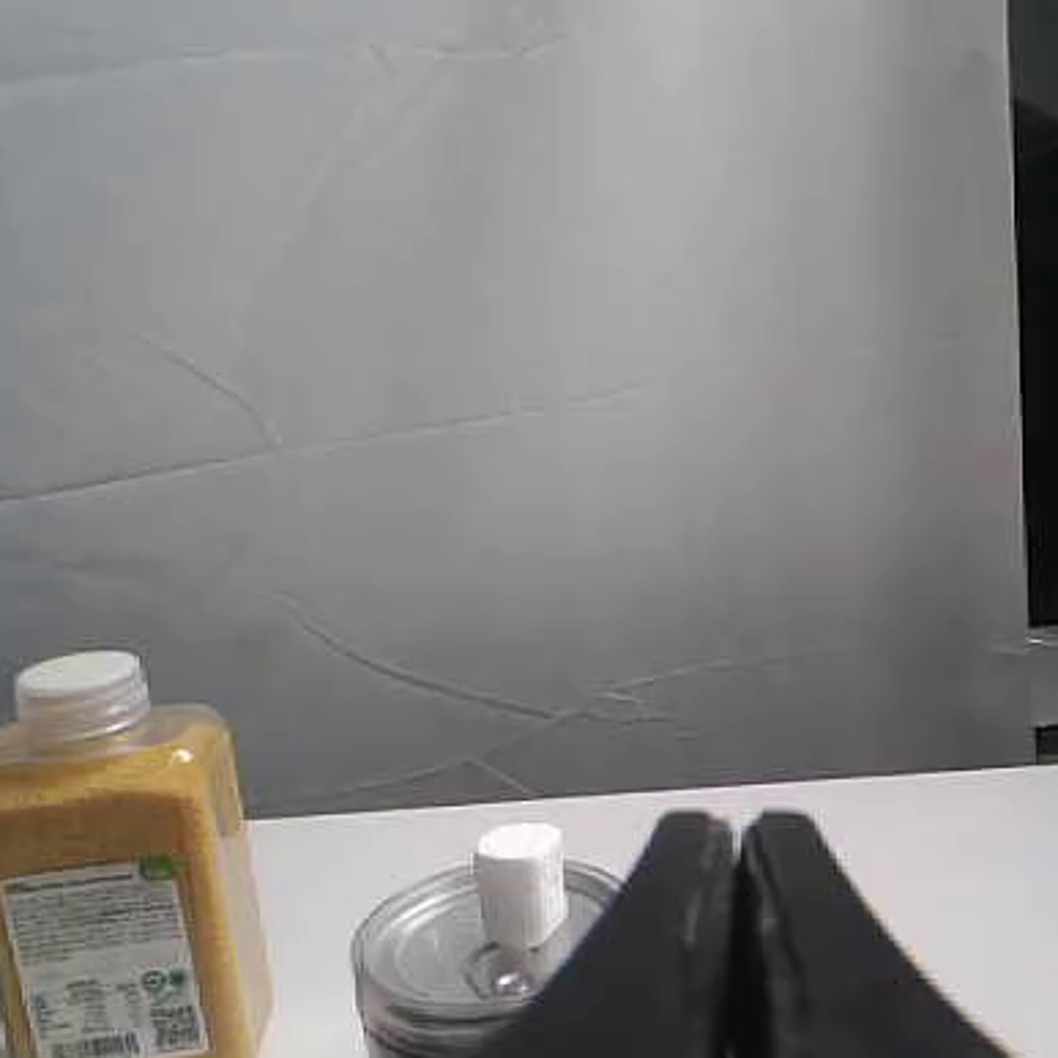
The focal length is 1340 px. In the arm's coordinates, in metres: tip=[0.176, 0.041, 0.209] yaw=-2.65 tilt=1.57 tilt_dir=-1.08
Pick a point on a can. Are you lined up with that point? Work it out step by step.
Can: pixel (419, 1023)
Spot straight below the gripper: below the picture
Error right in the picture ≈ -0.078 m
Error up in the picture ≈ 0.168 m
Picture right, in the arm's axes = (cos(yaw), sin(yaw)) = (cos(-2.65), sin(-2.65)) = (-0.882, -0.472)
Picture up, in the arm's axes = (-sin(yaw), cos(yaw)) = (0.472, -0.882)
Move = error right · picture right + error up · picture up = -0.078 · (-0.882, -0.472) + 0.168 · (0.472, -0.882) = (0.148, -0.111) m
Goal = tip + move = (0.176, 0.041) + (0.148, -0.111) = (0.324, -0.070) m
Distance to move = √(0.148² + (-0.111)²) = 0.185 m
Lined up (within 0.02 m)? 0.185 ≥ 0.02, so no
